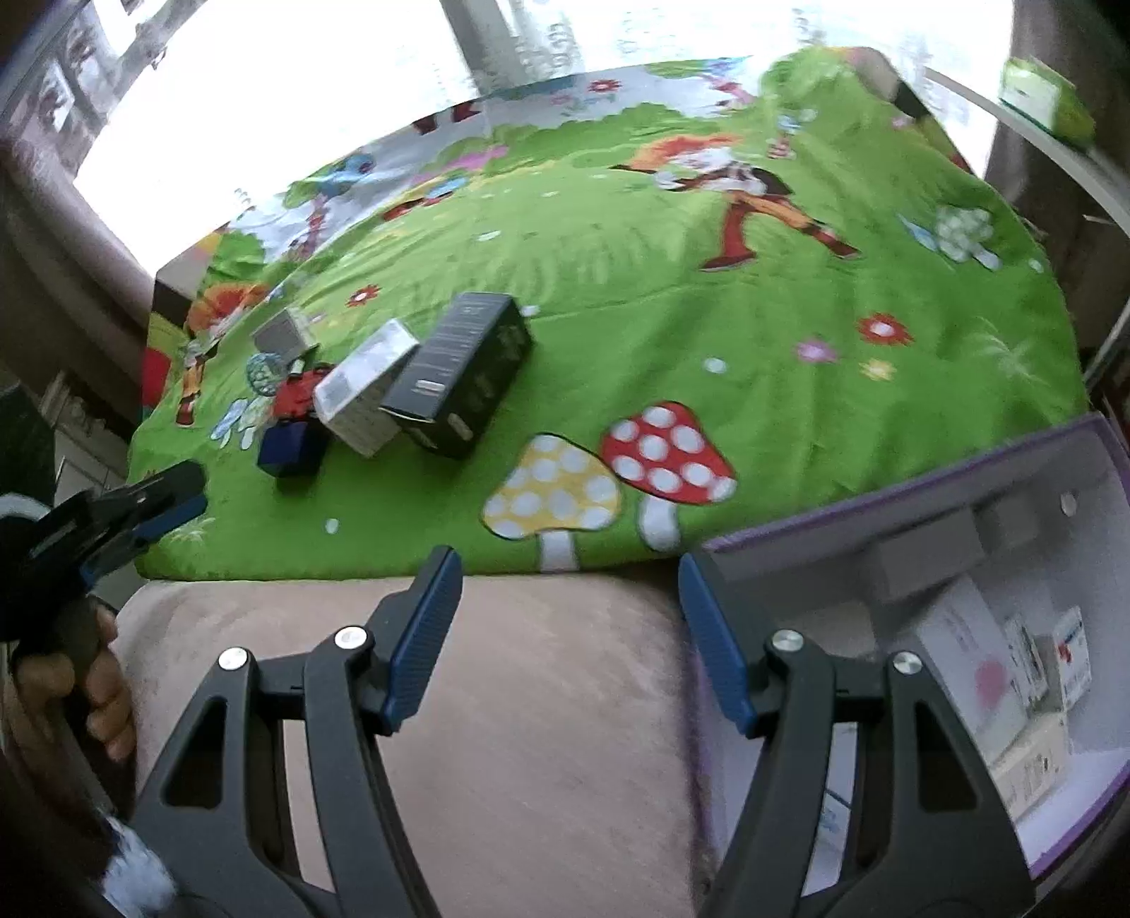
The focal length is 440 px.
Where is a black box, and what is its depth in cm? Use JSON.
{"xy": [445, 396], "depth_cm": 19.3}
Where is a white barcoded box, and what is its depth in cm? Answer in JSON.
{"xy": [347, 400], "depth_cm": 21.0}
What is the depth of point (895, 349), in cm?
18.3
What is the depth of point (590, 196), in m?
0.336
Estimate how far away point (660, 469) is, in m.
0.190
